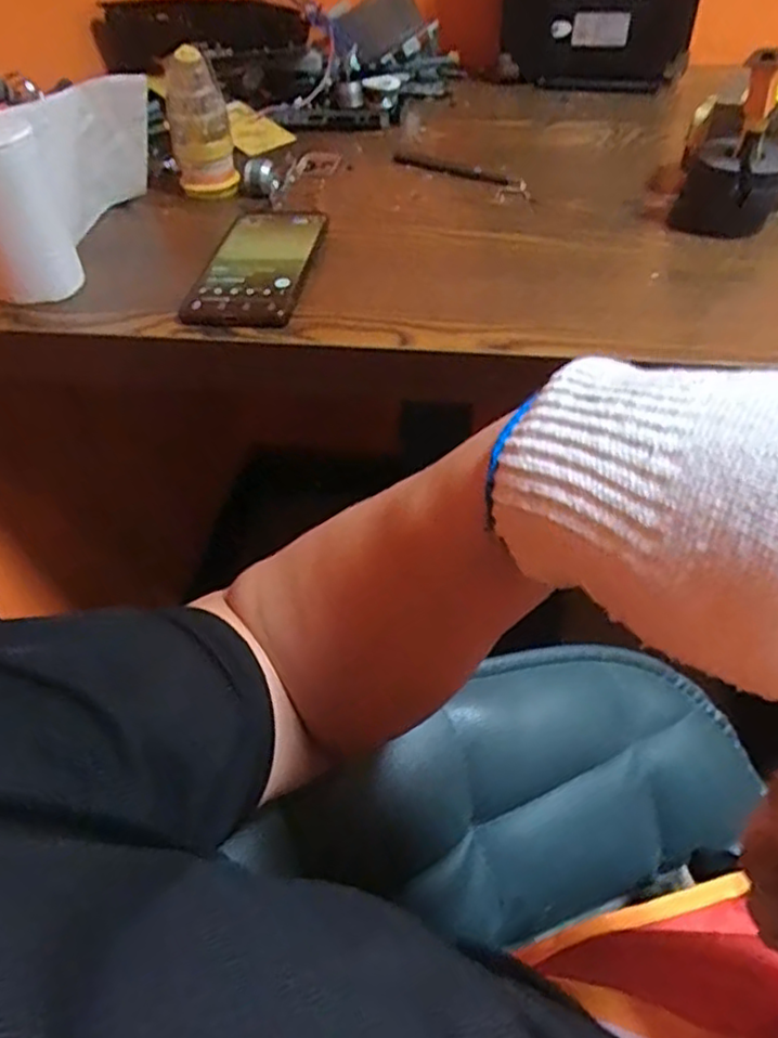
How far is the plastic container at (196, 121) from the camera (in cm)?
61.4
